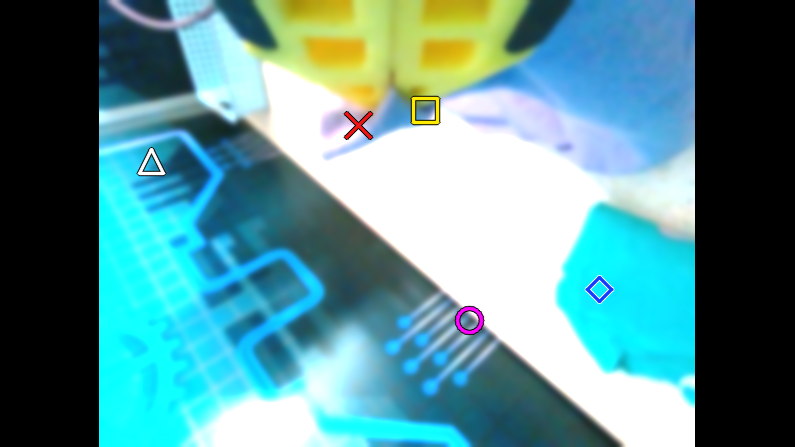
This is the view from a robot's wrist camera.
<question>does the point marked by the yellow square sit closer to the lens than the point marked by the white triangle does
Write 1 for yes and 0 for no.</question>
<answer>1</answer>
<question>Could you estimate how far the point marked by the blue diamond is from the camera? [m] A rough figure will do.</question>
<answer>0.31</answer>
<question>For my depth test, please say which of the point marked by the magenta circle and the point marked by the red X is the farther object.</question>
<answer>point marked by the magenta circle</answer>
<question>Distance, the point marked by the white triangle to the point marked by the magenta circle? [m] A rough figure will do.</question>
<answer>0.72</answer>
